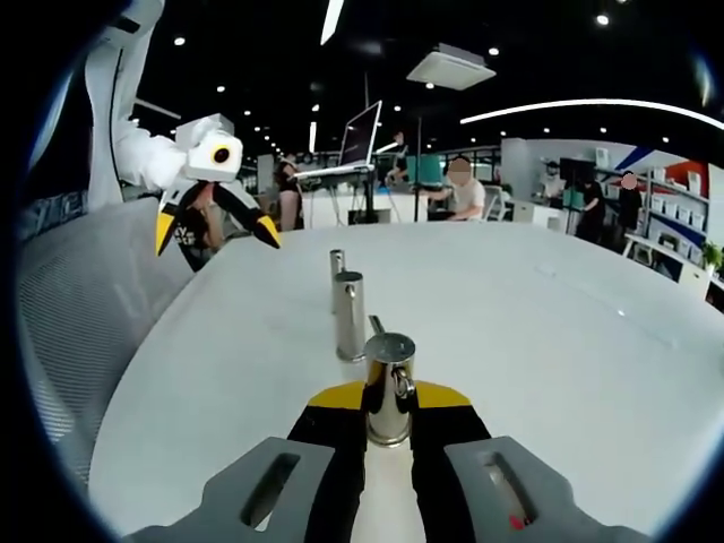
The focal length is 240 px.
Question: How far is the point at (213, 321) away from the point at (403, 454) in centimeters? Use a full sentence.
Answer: The segment joining the point at (213, 321) and the point at (403, 454) has a length of 21.7 cm.

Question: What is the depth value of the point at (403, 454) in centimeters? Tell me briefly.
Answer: The point at (403, 454) is at a depth of 9.9 cm.

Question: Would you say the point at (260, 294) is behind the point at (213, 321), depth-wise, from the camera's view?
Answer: Yes.

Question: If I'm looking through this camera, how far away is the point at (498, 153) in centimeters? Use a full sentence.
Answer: The point at (498, 153) appears at a camera distance of 452.7 cm.

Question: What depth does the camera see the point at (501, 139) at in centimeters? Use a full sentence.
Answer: Seen from the camera, the point at (501, 139) lies at a depth of 440.4 cm.

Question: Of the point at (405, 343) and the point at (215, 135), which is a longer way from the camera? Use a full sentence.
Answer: Between the point at (405, 343) and the point at (215, 135), the more distant from the lens is the point at (215, 135).

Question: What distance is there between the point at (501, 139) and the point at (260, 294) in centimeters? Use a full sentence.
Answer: From the point at (501, 139) to the point at (260, 294) it is 609.8 cm.

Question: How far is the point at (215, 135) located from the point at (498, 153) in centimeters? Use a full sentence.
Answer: distance from the point at (215, 135) to the point at (498, 153) is roughly 593.0 cm

